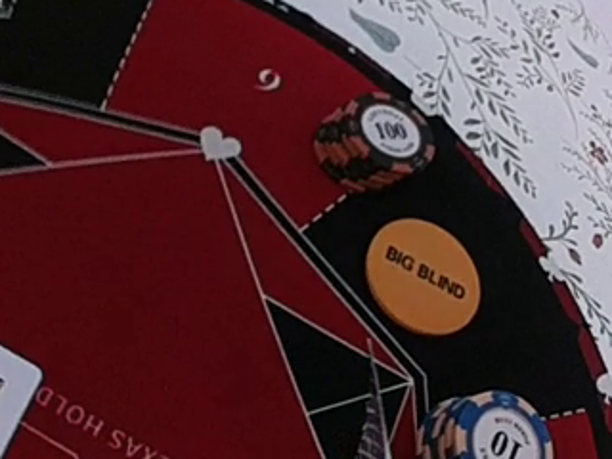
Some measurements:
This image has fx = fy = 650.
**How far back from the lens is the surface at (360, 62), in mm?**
about 295 millimetres

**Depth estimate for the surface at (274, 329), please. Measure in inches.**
about 8.3 inches

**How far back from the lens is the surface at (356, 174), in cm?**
about 24.9 centimetres

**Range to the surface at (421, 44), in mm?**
about 325 millimetres

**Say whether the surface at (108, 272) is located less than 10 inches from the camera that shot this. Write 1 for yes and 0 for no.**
1

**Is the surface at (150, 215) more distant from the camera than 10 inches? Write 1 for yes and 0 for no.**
0

